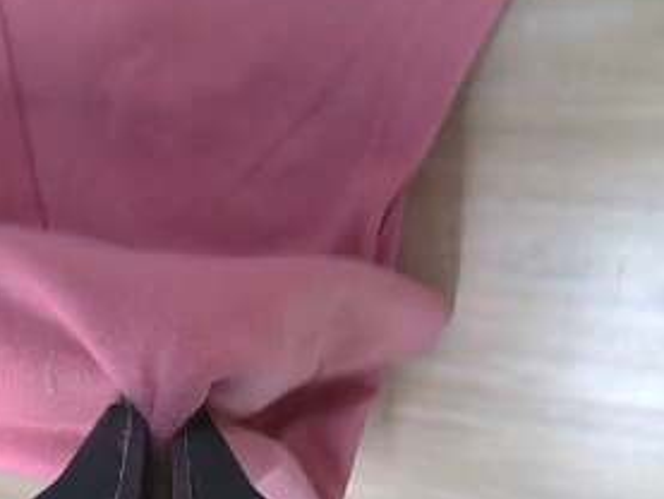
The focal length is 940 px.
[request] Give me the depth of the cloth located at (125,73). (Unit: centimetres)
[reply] 31.3
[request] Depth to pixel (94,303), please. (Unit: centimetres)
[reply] 14.1
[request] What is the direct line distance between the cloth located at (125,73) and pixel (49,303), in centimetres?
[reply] 18.2
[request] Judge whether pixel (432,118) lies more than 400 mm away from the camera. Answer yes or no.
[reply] no
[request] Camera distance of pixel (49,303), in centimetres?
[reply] 14.7
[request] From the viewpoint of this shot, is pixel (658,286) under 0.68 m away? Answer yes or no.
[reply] yes
